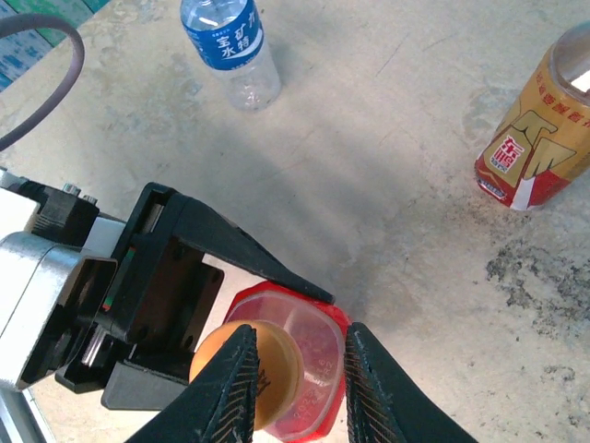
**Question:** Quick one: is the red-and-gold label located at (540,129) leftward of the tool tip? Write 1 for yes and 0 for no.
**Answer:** 0

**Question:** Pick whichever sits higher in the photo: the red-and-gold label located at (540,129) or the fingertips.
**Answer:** The red-and-gold label located at (540,129).

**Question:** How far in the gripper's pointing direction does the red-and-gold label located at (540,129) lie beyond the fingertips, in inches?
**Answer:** Approx. 6.2 in.

